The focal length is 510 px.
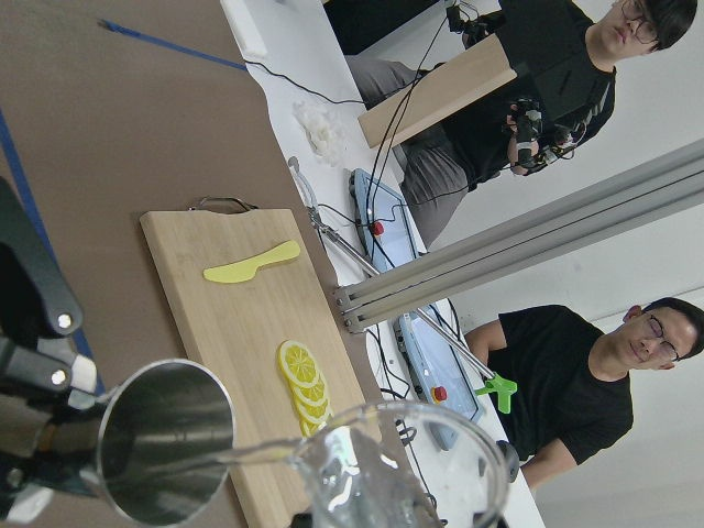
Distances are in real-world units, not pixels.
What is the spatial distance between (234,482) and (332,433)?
39.0 cm

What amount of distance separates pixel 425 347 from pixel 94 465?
0.967 metres

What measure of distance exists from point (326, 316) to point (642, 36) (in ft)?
3.963

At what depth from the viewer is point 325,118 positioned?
3.666ft

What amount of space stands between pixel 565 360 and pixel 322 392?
123.1cm

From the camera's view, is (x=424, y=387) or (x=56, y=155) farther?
(x=424, y=387)

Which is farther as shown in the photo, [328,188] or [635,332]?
[635,332]

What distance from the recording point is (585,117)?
113.8 cm

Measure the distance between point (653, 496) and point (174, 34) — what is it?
9.088ft

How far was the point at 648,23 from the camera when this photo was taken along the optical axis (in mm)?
1291

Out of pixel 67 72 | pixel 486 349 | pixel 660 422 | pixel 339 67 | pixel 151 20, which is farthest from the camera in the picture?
pixel 660 422

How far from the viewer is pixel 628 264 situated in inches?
89.96

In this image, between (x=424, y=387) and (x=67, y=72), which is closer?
(x=67, y=72)

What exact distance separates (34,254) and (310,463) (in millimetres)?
152

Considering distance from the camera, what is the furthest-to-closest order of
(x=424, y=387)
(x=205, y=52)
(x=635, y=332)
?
(x=635, y=332) > (x=424, y=387) > (x=205, y=52)

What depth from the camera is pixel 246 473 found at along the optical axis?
0.471 metres

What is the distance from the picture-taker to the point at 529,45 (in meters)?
1.143

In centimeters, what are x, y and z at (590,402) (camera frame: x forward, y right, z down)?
(155.2, 72.2, 42.7)

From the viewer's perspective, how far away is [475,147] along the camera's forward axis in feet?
5.323

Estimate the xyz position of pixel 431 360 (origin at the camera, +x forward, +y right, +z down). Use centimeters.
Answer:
(110.6, 17.0, 21.3)

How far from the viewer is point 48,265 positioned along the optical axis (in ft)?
0.694

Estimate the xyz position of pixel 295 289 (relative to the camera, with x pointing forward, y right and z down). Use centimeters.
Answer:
(63.8, -7.3, 3.5)

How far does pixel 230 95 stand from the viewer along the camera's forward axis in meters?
0.712
